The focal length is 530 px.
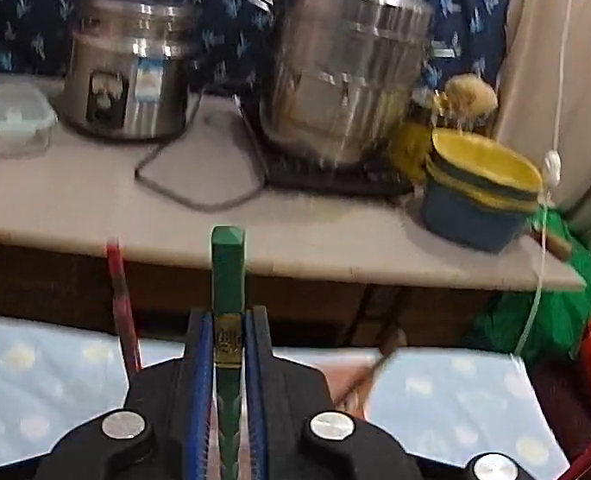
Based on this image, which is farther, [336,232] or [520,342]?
[520,342]

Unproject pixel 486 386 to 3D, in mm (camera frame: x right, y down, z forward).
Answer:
(250, 192, 643)

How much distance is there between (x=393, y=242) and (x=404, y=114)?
0.248m

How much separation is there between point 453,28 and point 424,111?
25.4 centimetres

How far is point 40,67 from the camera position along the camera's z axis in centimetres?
110.6

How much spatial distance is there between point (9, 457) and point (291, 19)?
751 mm

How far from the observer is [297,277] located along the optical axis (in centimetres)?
88.9

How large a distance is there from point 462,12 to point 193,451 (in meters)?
1.246

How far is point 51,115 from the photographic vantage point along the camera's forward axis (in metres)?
0.806

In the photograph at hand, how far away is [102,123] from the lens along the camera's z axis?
869 mm

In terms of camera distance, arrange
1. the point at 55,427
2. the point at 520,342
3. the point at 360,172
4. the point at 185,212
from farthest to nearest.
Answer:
the point at 520,342
the point at 360,172
the point at 185,212
the point at 55,427

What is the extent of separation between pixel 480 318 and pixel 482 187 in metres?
0.358

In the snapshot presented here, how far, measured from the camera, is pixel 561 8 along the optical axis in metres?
1.027

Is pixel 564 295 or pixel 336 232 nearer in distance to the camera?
pixel 336 232

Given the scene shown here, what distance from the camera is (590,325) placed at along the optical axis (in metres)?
1.048

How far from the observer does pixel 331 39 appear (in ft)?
2.630

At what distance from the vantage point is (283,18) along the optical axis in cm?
84.4

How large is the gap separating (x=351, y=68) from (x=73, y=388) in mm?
624

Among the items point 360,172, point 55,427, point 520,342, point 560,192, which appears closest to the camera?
point 55,427

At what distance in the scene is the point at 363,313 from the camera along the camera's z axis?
1.004 m

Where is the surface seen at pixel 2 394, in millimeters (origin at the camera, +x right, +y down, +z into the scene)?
(-284, 161, 454)

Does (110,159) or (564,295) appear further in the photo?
(564,295)

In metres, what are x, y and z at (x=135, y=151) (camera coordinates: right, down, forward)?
(-0.286, -0.157, 0.915)
